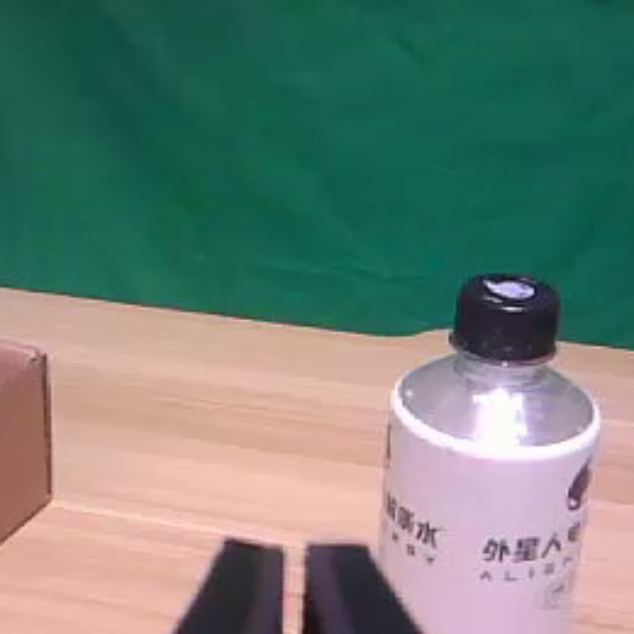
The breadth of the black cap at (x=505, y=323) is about 29 mm.
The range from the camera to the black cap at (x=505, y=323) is 346 mm.
